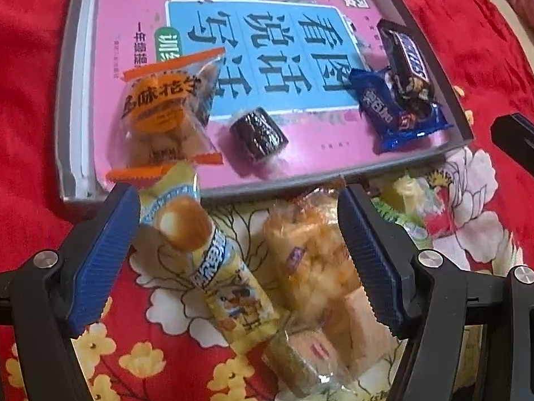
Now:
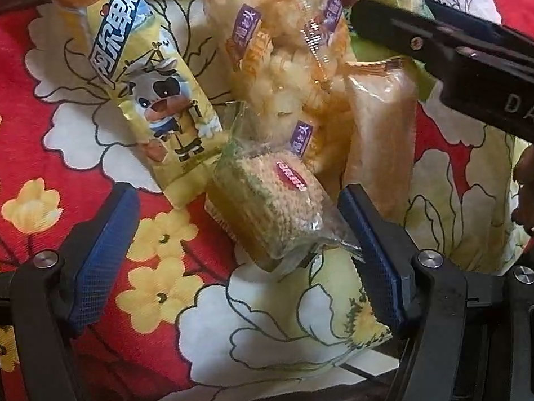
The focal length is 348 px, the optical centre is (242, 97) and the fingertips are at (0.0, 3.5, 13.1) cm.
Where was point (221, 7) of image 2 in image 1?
[277, 237]
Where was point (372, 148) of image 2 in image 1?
[371, 336]
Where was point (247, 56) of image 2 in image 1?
[295, 276]
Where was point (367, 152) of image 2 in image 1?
[368, 338]
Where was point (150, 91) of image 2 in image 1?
[229, 293]
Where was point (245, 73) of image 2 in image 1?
[292, 284]
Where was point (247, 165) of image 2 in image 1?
[294, 346]
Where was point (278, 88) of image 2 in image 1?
[313, 290]
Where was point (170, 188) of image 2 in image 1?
[235, 343]
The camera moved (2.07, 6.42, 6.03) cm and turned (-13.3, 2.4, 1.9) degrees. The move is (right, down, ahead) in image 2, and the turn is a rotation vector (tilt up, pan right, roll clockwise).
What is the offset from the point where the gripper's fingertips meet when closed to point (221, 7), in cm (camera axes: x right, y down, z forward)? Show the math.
Match in image 1: (277, 237)
Lens distortion: too large to triangulate
Estimated depth ≈ 11.7 cm
Right of the camera = (x − centre x) × depth / focal length = (221 − 242) × 11.7 / 348 = -0.7 cm
Down from the camera = (y − centre y) × depth / focal length = (7 − 97) × 11.7 / 348 = -3.0 cm
From the fingertips = (right, down, depth) − fingertips = (-0.7, -3.0, 11.7) − (0.0, 3.5, 13.1) = (-0.7, -6.5, -1.4) cm
Between the fingers? no
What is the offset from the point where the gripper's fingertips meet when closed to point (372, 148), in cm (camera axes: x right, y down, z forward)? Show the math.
Match in image 1: (371, 336)
Lens distortion: too large to triangulate
Estimated depth ≈ 12.3 cm
Right of the camera ≈ 4.9 cm
Down from the camera ≈ 1.9 cm
From the fingertips = (right, down, depth) − fingertips = (4.9, 1.9, 12.3) − (0.0, 3.5, 13.1) = (4.9, -1.6, -0.8) cm
Between the fingers? maybe
